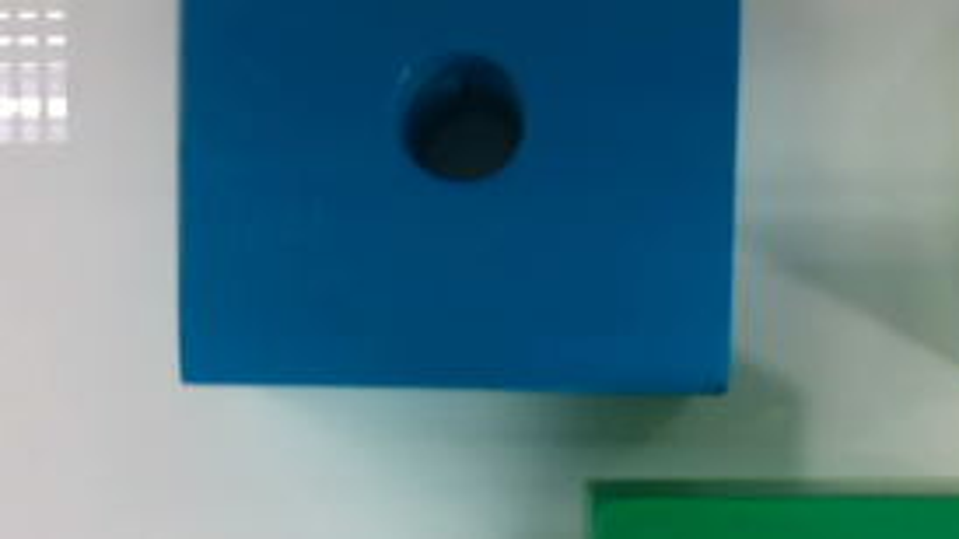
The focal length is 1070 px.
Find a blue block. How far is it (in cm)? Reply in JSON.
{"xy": [358, 253], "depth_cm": 13.5}
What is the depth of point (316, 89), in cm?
13.4
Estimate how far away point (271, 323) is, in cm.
13.5
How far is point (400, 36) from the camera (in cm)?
13.4
